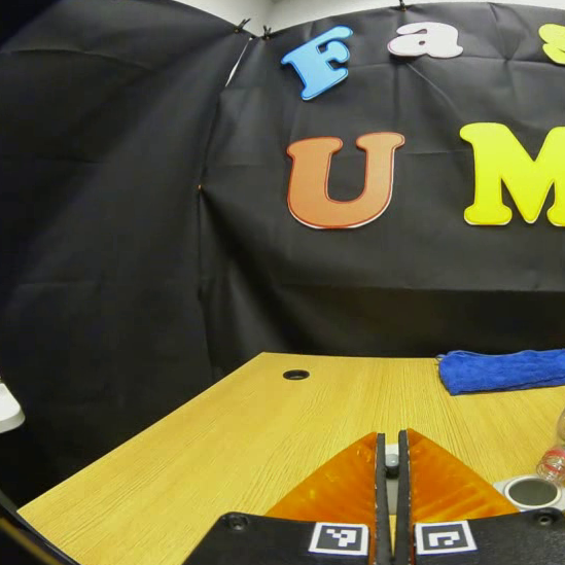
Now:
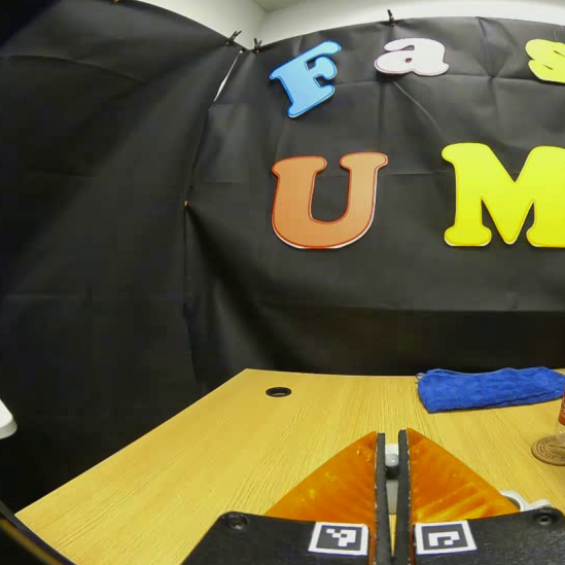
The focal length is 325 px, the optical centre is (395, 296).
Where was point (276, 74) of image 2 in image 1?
[288, 59]
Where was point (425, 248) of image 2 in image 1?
[445, 227]
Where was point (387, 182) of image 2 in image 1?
[405, 162]
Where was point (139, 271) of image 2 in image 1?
[152, 255]
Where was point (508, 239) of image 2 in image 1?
[529, 218]
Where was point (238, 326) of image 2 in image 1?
[254, 309]
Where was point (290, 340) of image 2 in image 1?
[308, 321]
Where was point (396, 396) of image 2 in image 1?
[417, 378]
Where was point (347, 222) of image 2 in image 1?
[364, 202]
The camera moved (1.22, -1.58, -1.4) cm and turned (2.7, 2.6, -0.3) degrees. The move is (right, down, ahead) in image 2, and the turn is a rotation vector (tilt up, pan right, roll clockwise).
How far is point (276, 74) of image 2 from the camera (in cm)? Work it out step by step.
Same point in image 1: (288, 59)
Lens distortion: too large to triangulate
Depth by eye ≈ 83.3 cm
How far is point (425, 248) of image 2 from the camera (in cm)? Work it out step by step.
Same point in image 1: (445, 227)
Lens distortion: too large to triangulate
Depth by eye ≈ 77.0 cm
